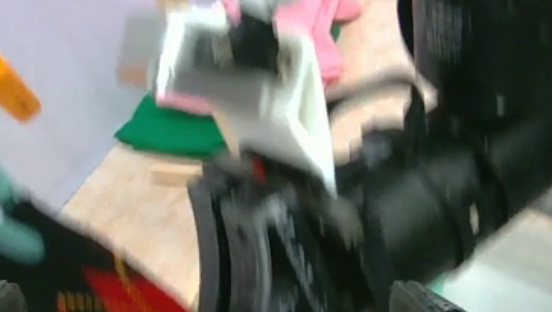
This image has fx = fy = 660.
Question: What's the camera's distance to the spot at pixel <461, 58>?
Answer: Approximately 22.0 centimeters.

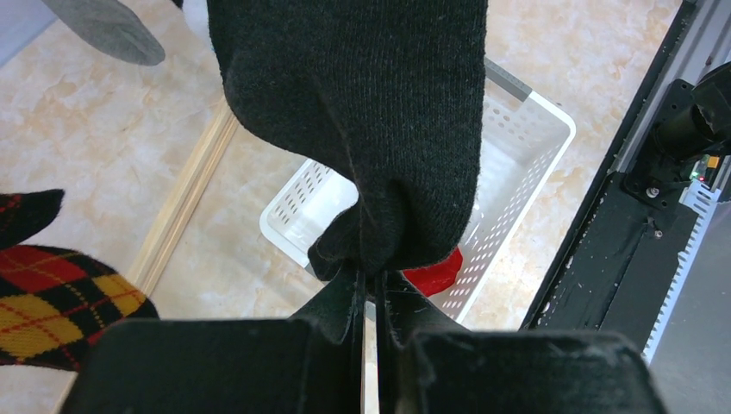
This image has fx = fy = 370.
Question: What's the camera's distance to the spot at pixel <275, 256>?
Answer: Approximately 42.4 centimeters.

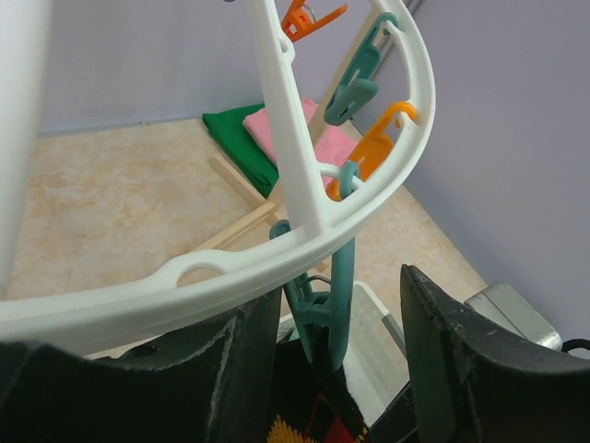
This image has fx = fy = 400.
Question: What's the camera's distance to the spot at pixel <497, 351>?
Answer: Approximately 6.6 centimeters.

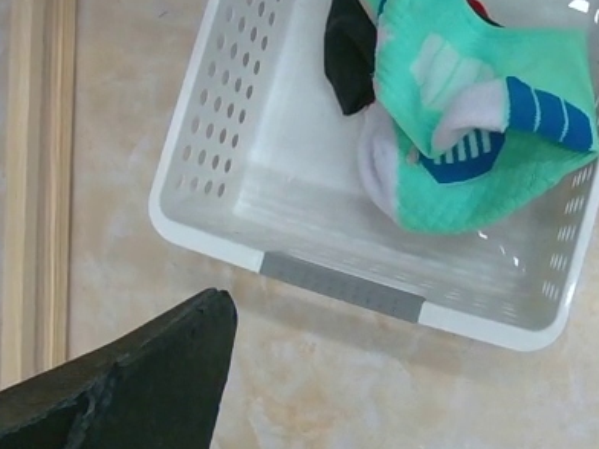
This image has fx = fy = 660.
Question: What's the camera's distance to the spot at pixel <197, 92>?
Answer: Approximately 34.5 centimeters.

